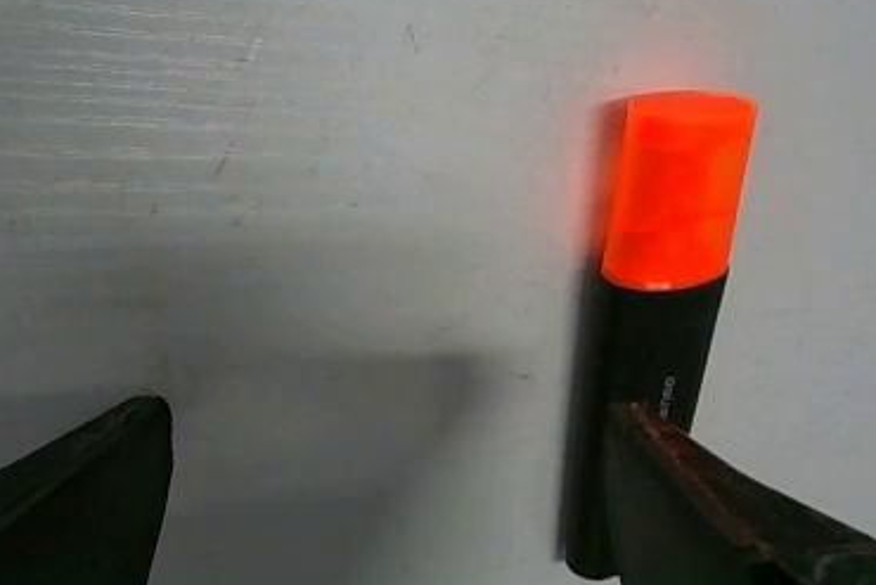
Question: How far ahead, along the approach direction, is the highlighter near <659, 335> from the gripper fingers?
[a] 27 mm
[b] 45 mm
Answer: [a]

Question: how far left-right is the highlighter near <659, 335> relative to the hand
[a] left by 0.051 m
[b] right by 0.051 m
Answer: [b]

